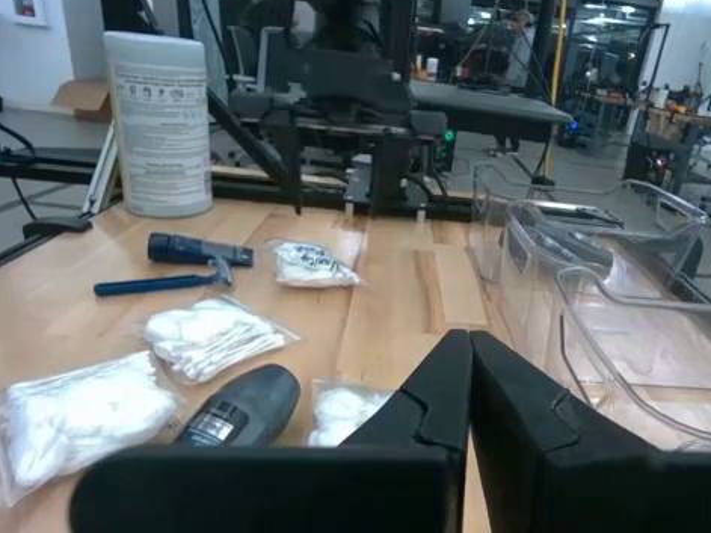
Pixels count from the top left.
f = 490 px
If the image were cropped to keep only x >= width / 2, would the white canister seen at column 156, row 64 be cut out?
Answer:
yes
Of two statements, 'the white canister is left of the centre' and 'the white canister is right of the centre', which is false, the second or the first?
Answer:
the second
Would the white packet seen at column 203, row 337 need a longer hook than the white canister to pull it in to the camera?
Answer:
no
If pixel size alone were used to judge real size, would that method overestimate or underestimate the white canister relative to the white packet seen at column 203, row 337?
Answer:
underestimate
